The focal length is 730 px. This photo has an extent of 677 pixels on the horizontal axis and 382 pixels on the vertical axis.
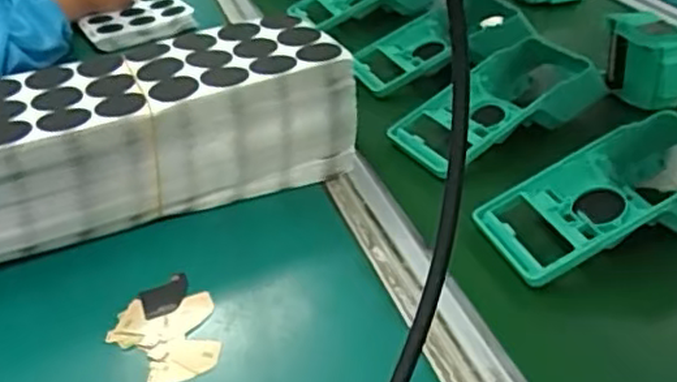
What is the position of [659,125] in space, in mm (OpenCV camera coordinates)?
(237, -48, 531)

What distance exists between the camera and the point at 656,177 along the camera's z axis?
0.55m

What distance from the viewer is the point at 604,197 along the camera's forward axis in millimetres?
512

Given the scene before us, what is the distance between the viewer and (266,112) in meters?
0.54

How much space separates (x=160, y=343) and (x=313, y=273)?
0.367ft

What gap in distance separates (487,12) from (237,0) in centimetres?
37.0

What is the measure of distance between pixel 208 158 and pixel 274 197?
6.3 centimetres

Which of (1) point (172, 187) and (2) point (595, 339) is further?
(1) point (172, 187)

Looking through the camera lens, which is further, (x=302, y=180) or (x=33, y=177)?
(x=302, y=180)

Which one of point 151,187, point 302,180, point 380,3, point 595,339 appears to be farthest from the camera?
point 380,3

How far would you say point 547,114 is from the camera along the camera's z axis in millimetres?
609

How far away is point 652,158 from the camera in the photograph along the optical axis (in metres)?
0.55

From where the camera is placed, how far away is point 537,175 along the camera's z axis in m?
0.52

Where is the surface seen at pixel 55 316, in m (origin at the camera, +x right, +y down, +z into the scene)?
(-0.191, 0.084, 0.505)

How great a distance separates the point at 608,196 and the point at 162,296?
31.3 cm

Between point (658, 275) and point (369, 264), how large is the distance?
19.0cm

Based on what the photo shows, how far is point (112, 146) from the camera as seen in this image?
0.50 meters

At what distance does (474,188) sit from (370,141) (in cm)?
12.0

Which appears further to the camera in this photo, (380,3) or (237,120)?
(380,3)

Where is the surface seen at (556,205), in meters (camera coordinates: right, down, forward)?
(0.154, 0.010, 0.511)

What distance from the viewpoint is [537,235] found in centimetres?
51.9

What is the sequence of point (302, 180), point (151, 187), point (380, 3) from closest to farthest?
point (151, 187), point (302, 180), point (380, 3)

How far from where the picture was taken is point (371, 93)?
69.9 centimetres
